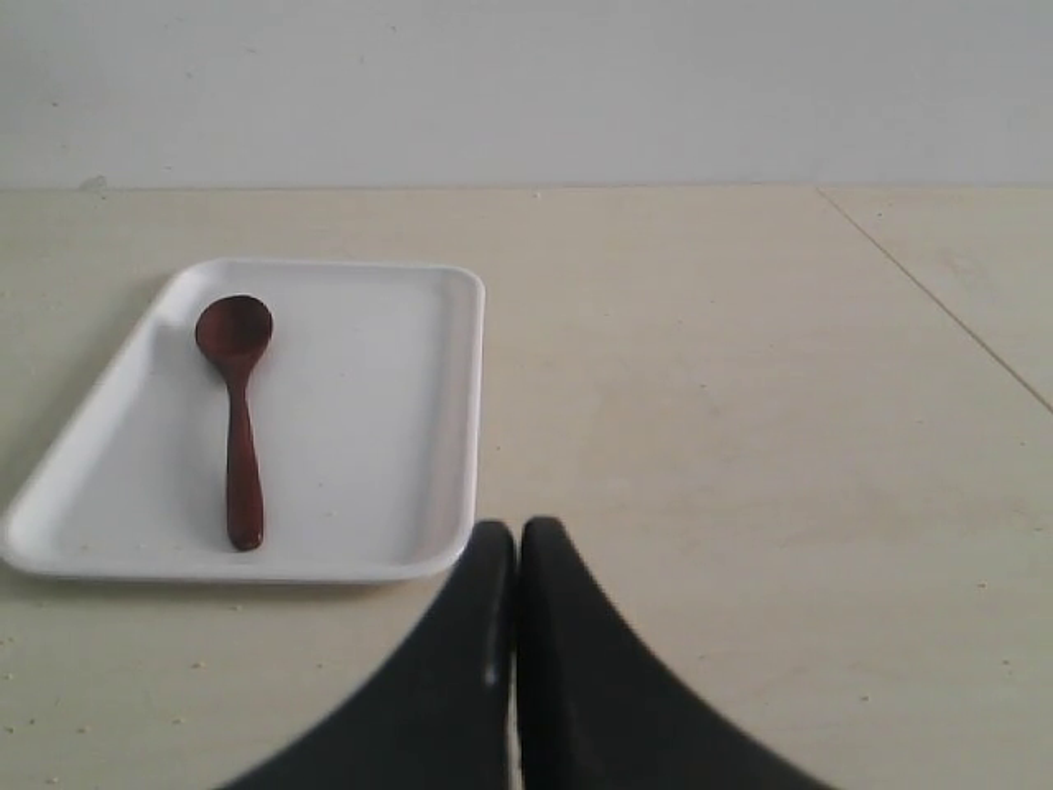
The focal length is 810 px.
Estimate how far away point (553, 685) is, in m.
0.076
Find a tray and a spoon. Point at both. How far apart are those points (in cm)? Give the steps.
Tray: at (380, 412), depth ≈ 42.6 cm
Spoon: at (237, 412), depth ≈ 41.4 cm
Difference across the image ≈ 7.1 cm
Depth difference = 42.6 − 41.4 = 1.2 cm
Distance = √(difference across the image² + depth difference²) = √(7.1² + 1.2²) = 7.2 cm
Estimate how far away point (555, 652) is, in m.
0.082
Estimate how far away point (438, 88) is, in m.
0.618
